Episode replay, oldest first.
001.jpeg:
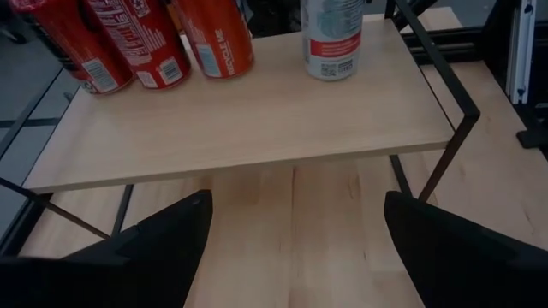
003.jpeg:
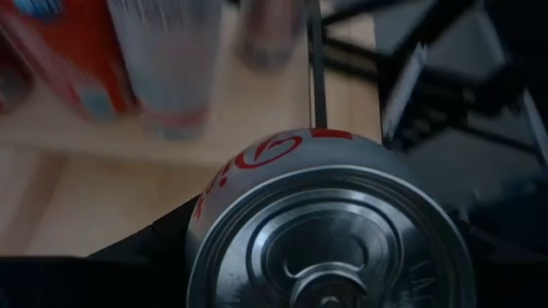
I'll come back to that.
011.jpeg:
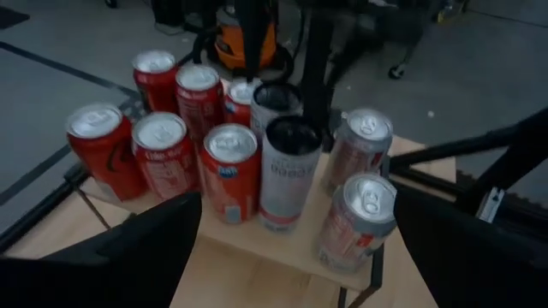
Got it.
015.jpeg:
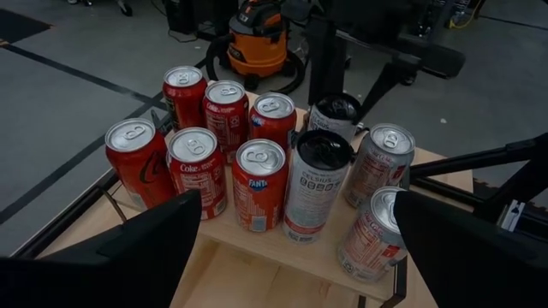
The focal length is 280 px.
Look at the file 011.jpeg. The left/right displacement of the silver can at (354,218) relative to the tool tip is 6.2 cm to the right.
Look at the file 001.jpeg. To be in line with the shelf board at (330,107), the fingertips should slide 4.2 cm to the right.
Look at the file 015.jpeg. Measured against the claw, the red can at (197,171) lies left.
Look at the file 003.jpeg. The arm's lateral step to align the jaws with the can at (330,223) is 0.3 cm to the right.
